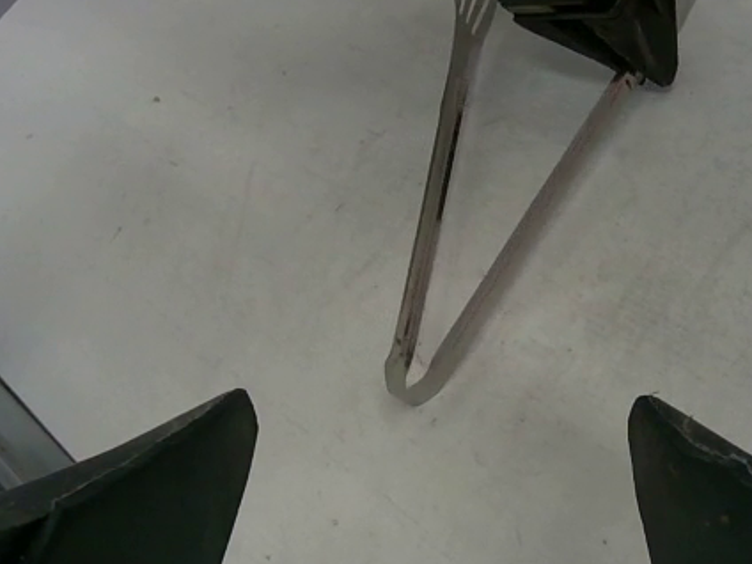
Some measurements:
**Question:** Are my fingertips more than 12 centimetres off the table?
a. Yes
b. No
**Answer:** a

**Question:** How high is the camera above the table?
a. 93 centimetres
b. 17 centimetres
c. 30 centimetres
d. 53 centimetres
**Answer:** c

